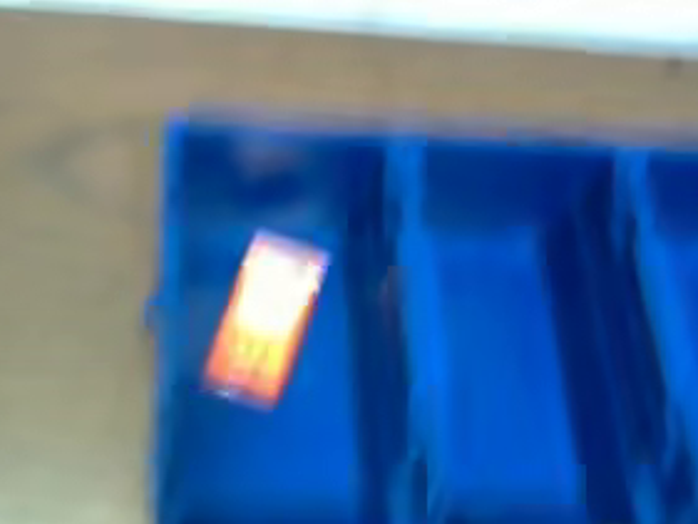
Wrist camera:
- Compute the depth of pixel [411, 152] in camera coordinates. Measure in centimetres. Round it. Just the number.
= 33
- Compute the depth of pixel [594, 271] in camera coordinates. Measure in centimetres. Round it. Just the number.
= 37
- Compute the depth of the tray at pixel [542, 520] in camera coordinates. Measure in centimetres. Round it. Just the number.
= 36
